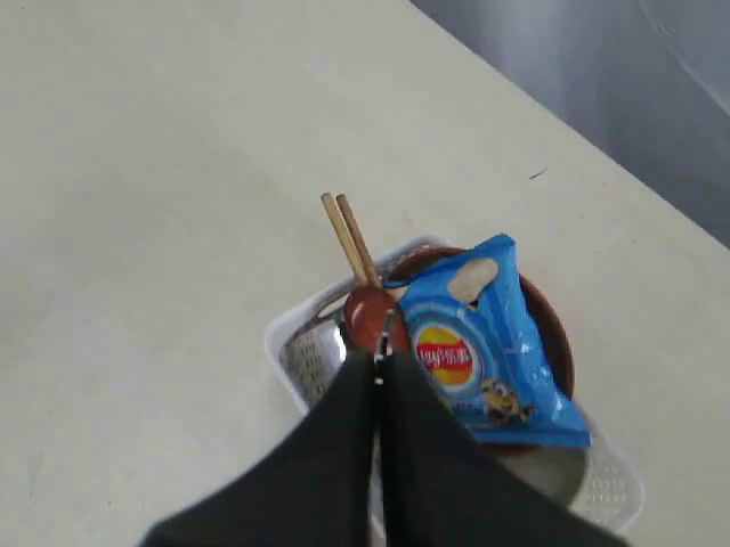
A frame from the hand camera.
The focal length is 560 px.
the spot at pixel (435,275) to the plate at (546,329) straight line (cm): 7.4
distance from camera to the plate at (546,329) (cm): 33.6
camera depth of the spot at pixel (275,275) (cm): 45.9
